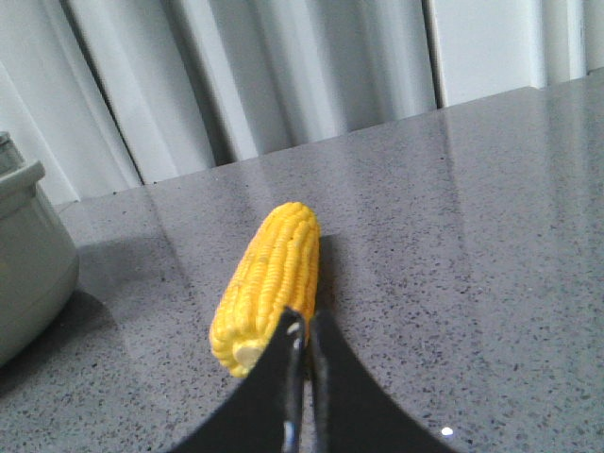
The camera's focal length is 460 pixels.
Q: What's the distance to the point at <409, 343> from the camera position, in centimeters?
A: Roughly 23.9 centimeters
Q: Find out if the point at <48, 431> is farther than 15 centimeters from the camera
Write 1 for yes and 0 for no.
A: 1
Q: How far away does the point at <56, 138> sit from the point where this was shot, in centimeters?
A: Roughly 66.3 centimeters
